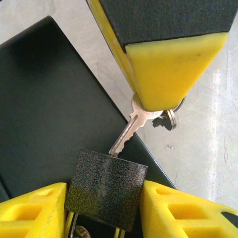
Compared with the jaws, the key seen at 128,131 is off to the right.
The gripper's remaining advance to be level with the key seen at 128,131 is 15 mm.
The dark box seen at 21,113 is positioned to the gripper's left.
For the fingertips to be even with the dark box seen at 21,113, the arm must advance 27 mm.
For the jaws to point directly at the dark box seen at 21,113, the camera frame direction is up.
